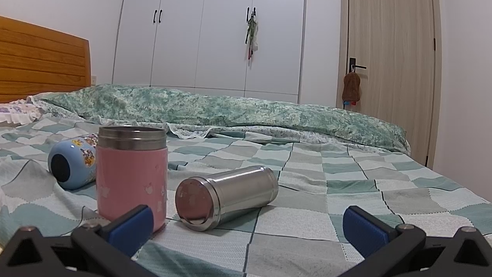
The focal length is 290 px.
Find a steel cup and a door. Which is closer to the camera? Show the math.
Steel cup: pixel (225, 197), depth: about 32.0 cm
Door: pixel (389, 33), depth: about 208.5 cm
Comparison: 32.0 < 208.5
Closer: steel cup
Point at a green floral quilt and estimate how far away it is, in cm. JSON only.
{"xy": [249, 111], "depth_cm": 116.7}
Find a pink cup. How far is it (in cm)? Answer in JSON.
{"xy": [131, 175], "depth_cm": 27.5}
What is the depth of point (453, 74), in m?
1.886
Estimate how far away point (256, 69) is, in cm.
227.7
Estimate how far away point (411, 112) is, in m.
2.119
